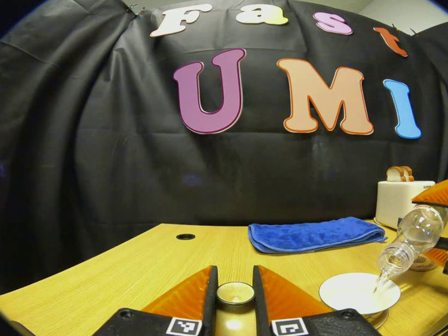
Relative to the camera, the white toaster @ 398,199 sits at a depth of 0.381 metres.
Relative to the camera, the surface at 318,279 sits at a depth of 0.234 metres.
Relative to the camera, the folded blue towel @ 314,233 sits at a depth of 0.401 metres.
Relative to the camera, the wooden table @ 119,277 sits at a depth of 0.237 metres.
